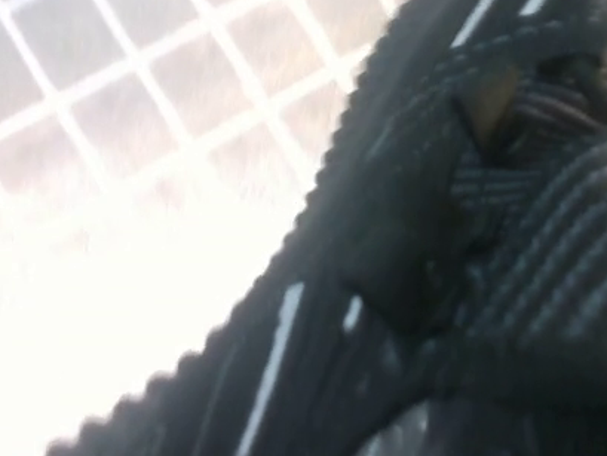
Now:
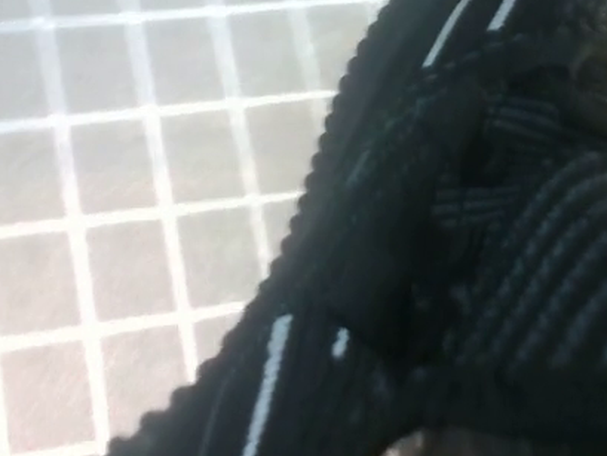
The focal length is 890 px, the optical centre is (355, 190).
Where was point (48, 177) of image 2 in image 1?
[148, 121]
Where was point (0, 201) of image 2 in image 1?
[117, 158]
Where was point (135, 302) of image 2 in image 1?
[277, 199]
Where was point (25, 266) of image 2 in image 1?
[168, 205]
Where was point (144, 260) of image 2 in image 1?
[267, 160]
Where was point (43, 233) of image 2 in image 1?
[169, 171]
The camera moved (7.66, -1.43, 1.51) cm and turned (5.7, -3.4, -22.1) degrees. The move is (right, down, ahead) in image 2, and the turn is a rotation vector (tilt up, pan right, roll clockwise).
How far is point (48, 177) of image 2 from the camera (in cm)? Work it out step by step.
Same point in image 1: (148, 121)
Lens distortion: small
Corrected for the turn = (148, 121) rotated by (-5.7, 3.4, 22.1) degrees = (226, 146)
Shift in x = 226 - 48 = 178 px
Pixels from centre = 226 - 355 = -129 px
Depth = (focal length × move right - pixels from centre × move ahead) / shift = (890 × 7.66 - (-129) × 1.51) / 178 = (6817.4 - (-194.79)) / 178 = 7012.19 / 178 = 39.4 cm
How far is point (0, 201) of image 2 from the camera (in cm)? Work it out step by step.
Same point in image 1: (117, 158)
Lens distortion: small
Corrected for the turn = (117, 158) rotated by (-5.7, 3.4, 22.1) degrees = (184, 168)
Shift in x = 184 - 0 = 184 px
Pixels from centre = 184 - 355 = -171 px
Depth = (focal length × move right - pixels from centre × move ahead) / shift = (890 × 7.66 - (-171) × 1.51) / 184 = (6817.4 - (-258.21)) / 184 = 7075.61 / 184 = 38.5 cm
